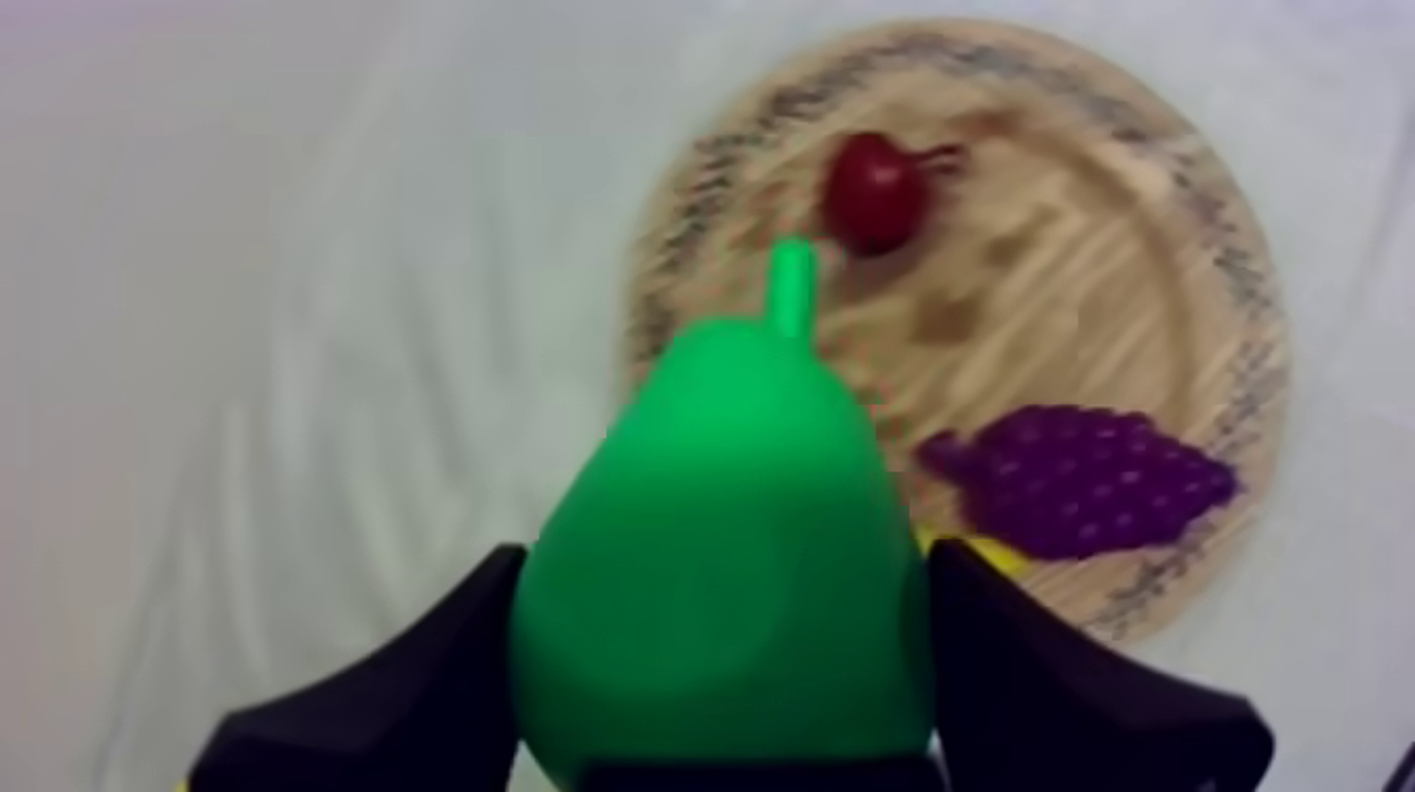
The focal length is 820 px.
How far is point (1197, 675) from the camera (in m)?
0.328
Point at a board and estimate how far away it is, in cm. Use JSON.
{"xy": [1098, 276], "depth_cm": 35.4}
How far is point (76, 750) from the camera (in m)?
0.512
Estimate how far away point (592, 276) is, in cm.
42.5
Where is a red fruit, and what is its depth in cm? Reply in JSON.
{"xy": [868, 192], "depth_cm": 34.3}
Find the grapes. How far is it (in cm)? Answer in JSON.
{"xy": [1083, 481], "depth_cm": 31.1}
